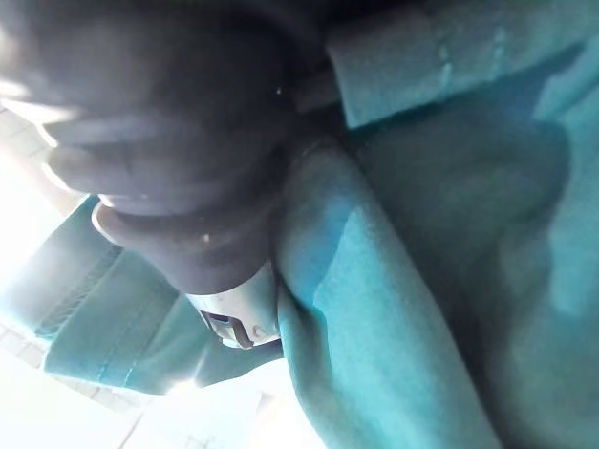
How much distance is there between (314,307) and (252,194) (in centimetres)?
3.6

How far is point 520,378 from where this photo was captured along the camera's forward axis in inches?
2.86

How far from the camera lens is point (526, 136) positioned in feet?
0.251

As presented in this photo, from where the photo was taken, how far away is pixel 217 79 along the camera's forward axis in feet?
0.163

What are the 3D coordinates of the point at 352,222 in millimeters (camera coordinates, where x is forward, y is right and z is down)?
(68, 12, -1)

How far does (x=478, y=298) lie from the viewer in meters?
0.079

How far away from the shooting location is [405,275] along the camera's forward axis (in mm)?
65

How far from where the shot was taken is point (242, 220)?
0.074 meters

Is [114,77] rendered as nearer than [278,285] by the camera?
Yes

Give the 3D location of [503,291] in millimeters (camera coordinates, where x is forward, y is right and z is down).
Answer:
(75, 52, 17)

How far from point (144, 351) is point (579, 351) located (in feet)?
0.400

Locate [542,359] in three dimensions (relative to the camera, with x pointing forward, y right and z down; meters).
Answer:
(0.070, 0.059, 0.033)

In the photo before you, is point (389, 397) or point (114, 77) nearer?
point (114, 77)

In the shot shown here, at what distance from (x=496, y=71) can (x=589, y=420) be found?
85mm

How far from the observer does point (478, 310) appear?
79mm

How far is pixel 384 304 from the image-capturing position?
67 millimetres

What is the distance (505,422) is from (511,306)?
3.0 cm

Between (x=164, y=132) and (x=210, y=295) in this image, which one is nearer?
(x=164, y=132)

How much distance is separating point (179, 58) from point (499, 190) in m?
0.077

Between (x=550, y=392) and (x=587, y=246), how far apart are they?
0.036 m

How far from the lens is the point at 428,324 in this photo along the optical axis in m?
0.068
